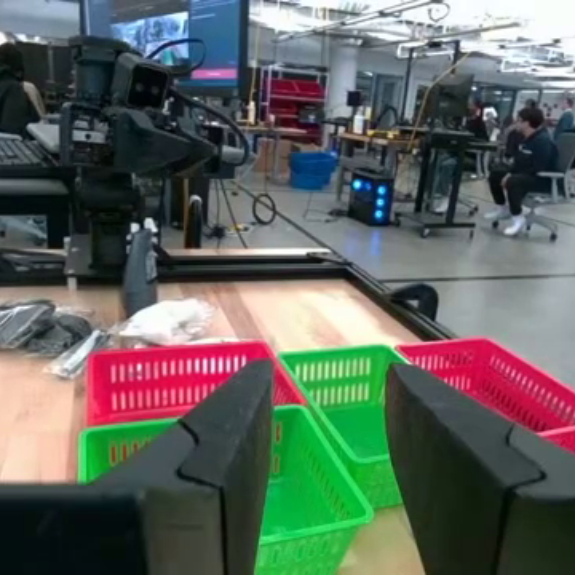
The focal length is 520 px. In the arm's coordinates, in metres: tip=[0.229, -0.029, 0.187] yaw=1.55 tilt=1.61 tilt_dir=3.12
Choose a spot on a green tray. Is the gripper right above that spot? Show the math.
Green tray: pixel (317, 505)
Going straight down, the gripper lands: below the picture
Offset right in the picture ≈ 0.030 m
Offset up in the picture ≈ 0.182 m
Picture right, in the arm's axes = (cos(yaw), sin(yaw)) = (cos(1.55), sin(1.55)) = (0.021, 1.000)
Picture up, in the arm's axes = (-sin(yaw), cos(yaw)) = (-1.000, 0.021)
Move = offset right × picture right + offset up × picture up = 0.030 × (0.021, 1.000) + 0.182 × (-1.000, 0.021) = (-0.181, 0.034) m
Target = tip + move = (0.229, -0.029) + (-0.181, 0.034) = (0.048, 0.005) m
Length of the move = √((-0.181)² + 0.034²) = 0.184 m
Lined up (within 0.02 m)? 0.184 ≥ 0.02, so no
